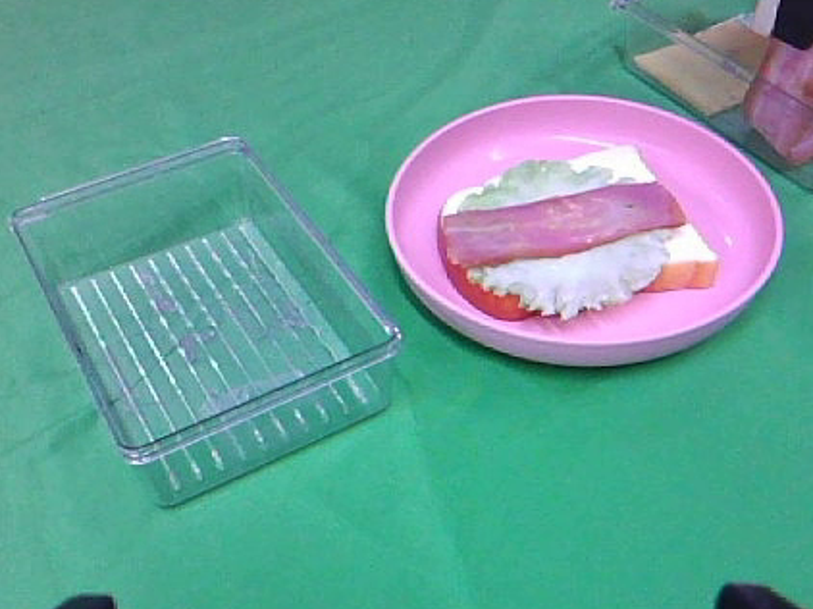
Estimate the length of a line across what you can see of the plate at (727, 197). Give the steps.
Actual size: about 20.7 cm
Edge pixels: (388, 230), (783, 230)
Apparent size = 783 - 388 = 395 px
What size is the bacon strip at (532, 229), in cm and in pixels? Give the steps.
Actual size: about 12.6 cm
Edge pixels: (445, 245), (676, 204)
Apparent size = sqrt((676 - 445)^2 + (245 - 204)^2) = 235 px
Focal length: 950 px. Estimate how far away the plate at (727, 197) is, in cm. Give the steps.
Depth = focal length * actual size / apparent size = 950 * 20.7 / 395 = 49.8 cm
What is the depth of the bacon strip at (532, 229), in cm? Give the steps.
Depth = focal length * actual size / apparent size = 950 * 12.6 / 235 = 50.9 cm
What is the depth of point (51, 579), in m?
0.409
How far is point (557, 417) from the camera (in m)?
0.460
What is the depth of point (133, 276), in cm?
53.3
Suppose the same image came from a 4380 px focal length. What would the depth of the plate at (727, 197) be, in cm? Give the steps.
Depth = focal length * actual size / apparent size = 4380 * 20.7 / 395 = 229.5 cm
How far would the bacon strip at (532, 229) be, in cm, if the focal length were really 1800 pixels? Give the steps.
Depth = focal length * actual size / apparent size = 1800 * 12.6 / 235 = 96.5 cm
